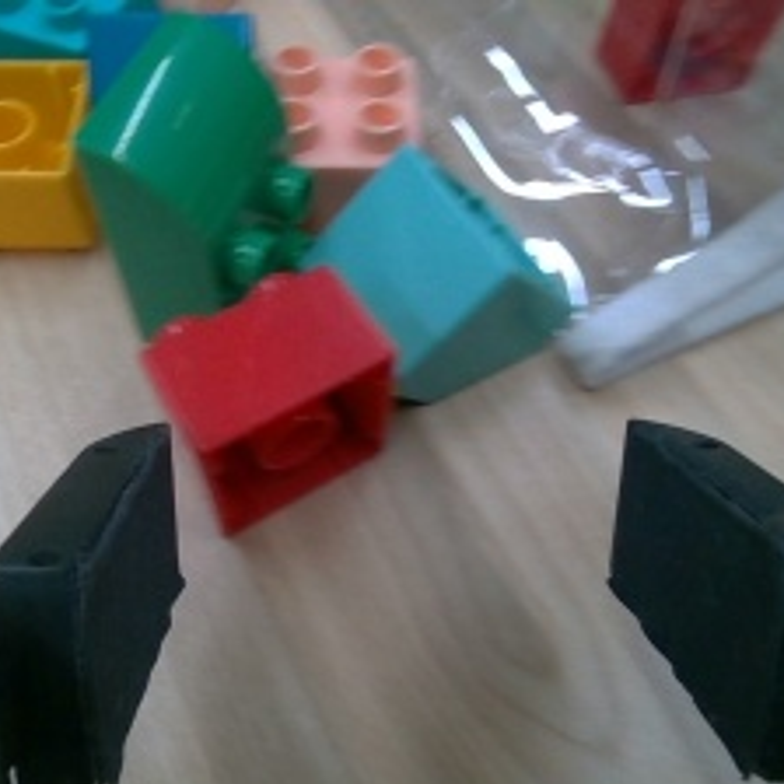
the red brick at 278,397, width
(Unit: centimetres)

About 3.2 centimetres, judging by the image.

